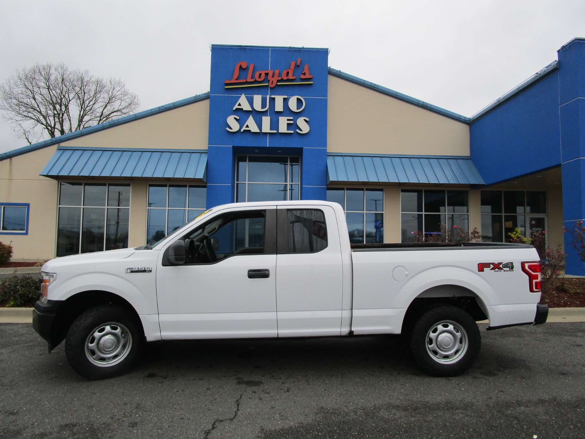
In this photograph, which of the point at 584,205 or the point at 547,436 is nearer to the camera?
the point at 547,436

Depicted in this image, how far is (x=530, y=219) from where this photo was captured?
16.8m

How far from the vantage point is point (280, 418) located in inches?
128

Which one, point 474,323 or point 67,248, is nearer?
point 474,323

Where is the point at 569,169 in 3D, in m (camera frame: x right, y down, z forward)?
(8.69, -1.55, 11.09)

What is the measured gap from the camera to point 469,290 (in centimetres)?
426

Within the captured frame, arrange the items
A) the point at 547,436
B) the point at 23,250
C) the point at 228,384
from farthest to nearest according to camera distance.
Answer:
the point at 23,250 > the point at 228,384 > the point at 547,436

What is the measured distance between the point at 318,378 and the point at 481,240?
13.8 metres

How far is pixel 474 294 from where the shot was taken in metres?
4.26

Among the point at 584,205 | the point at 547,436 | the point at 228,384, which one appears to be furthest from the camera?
the point at 584,205

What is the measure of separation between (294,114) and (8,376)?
13028 mm

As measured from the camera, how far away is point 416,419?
3230mm

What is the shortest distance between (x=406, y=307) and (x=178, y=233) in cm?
280

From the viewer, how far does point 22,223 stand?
14.8 metres

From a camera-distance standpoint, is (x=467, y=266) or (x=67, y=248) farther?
(x=67, y=248)

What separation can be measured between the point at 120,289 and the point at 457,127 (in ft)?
52.0

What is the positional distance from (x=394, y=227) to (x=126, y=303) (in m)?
13.1

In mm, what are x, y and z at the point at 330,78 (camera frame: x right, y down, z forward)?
(1694, -6217, 15570)

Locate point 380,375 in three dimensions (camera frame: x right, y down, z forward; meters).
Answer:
(1.07, 1.87, 4.26)

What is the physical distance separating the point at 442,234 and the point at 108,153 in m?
13.6

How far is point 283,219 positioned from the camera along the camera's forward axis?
423 centimetres

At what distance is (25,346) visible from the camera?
530 centimetres

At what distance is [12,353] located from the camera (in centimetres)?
498
